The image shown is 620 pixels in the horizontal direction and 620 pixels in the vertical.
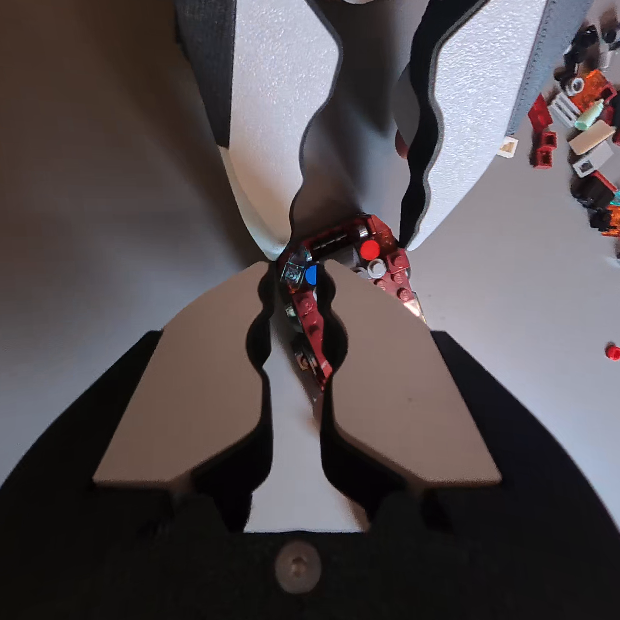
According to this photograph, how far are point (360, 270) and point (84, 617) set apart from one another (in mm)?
131

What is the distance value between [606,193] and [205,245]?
19.7 centimetres

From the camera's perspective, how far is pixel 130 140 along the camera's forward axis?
6.02 inches

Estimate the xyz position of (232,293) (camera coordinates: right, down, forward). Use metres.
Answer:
(-0.022, -0.005, 0.108)

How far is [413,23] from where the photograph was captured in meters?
0.165

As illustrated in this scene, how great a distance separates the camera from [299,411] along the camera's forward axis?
0.200 meters

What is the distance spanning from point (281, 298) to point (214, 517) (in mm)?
128

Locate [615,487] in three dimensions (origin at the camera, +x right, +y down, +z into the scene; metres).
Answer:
(0.192, 0.111, 0.260)

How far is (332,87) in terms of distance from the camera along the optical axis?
0.338ft

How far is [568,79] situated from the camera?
7.24 inches

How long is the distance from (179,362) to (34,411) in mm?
130

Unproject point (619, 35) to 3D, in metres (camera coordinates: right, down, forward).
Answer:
(0.141, -0.126, 0.179)

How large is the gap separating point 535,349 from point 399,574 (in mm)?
204

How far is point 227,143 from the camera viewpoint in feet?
0.359

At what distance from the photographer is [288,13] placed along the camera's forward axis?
8.8 centimetres

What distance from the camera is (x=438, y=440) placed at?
7.1 cm

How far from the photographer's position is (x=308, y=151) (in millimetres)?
169

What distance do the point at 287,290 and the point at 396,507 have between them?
0.350ft
